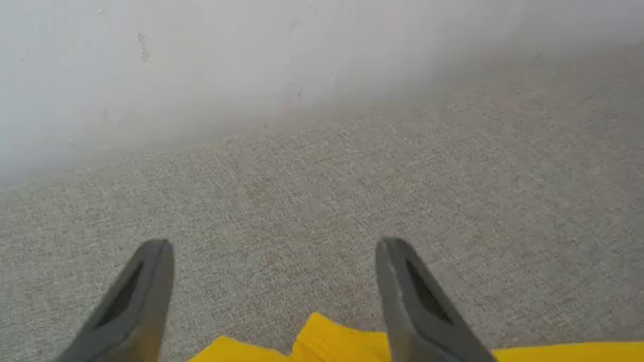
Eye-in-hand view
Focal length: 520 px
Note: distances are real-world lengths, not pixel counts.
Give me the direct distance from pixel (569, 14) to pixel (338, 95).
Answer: 21.8 centimetres.
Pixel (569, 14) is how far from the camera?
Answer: 45.9 centimetres.
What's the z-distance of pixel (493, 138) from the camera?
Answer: 33.1 centimetres.
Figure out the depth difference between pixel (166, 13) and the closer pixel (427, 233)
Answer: 5.2 centimetres.
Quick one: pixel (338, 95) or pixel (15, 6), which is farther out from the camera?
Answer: Pixel (338, 95).
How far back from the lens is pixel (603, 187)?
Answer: 30.4 centimetres.
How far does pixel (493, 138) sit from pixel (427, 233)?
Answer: 10.5 centimetres.
